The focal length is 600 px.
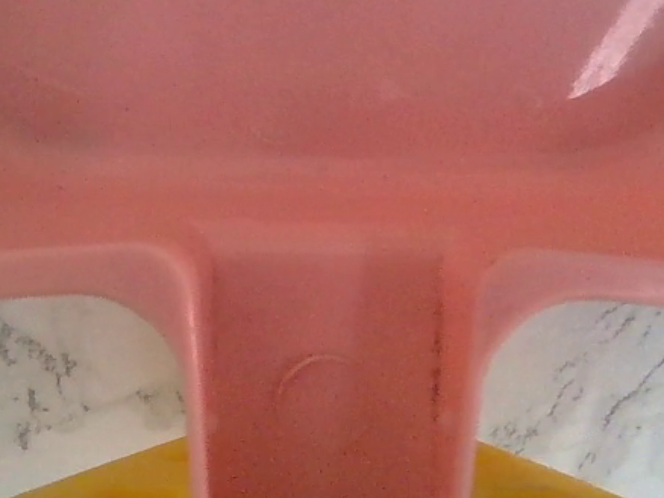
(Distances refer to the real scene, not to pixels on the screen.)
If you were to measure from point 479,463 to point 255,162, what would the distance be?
0.167 ft

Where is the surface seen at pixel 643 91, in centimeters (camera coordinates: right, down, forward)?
(4.3, -2.2, 8.3)

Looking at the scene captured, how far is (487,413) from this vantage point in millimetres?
100

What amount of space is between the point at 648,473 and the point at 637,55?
7.4 centimetres

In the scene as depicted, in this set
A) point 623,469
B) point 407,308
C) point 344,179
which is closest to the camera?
point 407,308

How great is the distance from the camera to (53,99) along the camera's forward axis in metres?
0.079

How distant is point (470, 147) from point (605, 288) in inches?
1.20

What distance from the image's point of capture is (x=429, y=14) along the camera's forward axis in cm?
7.8

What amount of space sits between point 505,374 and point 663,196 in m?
0.037

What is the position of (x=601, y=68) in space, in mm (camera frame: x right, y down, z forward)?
(37, -24, 82)

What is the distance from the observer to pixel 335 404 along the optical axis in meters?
0.060

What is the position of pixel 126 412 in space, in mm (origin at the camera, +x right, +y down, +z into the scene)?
(-33, 27, 95)

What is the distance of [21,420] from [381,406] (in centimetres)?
6.6

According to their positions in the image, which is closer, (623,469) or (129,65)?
(129,65)

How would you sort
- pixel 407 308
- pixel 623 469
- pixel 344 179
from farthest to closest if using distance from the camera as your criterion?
pixel 623 469 → pixel 344 179 → pixel 407 308

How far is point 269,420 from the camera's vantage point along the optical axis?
0.196 ft

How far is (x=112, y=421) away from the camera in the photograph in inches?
3.76

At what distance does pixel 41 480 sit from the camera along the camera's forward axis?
0.326 ft

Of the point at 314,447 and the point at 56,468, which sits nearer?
the point at 314,447

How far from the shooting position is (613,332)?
3.74 inches

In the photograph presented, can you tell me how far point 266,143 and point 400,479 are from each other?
46mm

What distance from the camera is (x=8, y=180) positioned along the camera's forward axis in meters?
0.075
